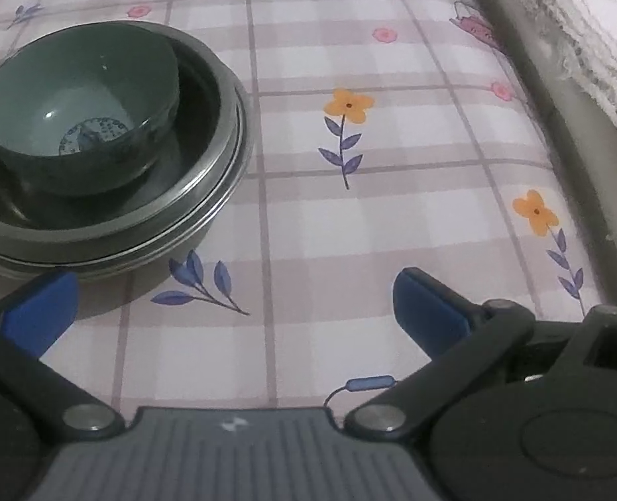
[request] Give an estimate of the distance between the point at (x=451, y=46) and the point at (x=50, y=248). Give it in centimeters. Answer in JSON.
[reply] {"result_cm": 34.1}
[request] How far back from the lens is the point at (x=50, y=248) in centimeters? Answer in JSON.
[reply] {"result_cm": 19.8}
[request] What's the depth to the point at (x=553, y=199) in centimeters? Answer in JSON.
[reply] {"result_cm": 30.4}
[request] Depth reading at the point at (x=451, y=46) in centimeters? Answer in JSON.
[reply] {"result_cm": 37.8}
[request] What distance separates the point at (x=336, y=342) from the camera in centimeters? Answer in JSON.
[reply] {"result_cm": 24.2}
[request] camera to the point at (x=511, y=233) distance pls
Give it in centimeters. Answer in JSON.
[reply] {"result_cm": 28.0}
[request] How far would I have to move to get from the point at (x=336, y=342) to the point at (x=553, y=199) in a straight line in centimeters? Answer in JSON.
[reply] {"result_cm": 17.9}
